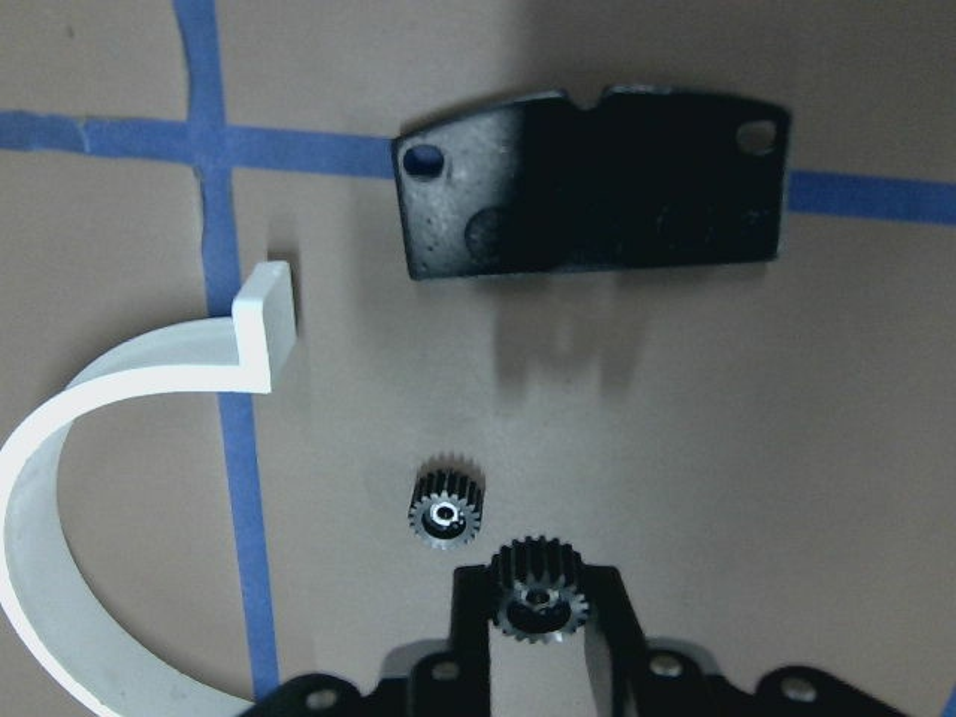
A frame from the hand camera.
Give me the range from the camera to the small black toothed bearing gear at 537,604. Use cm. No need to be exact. I'd say 15 centimeters.
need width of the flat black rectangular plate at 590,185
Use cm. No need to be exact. Roughly 4 centimeters.
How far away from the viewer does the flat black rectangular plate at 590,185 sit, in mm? Estimated at 156 millimeters.
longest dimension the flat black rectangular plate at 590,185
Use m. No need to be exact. It's about 0.09 meters long.
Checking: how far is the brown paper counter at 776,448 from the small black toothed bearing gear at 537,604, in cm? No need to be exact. Around 9 centimeters, point to point.
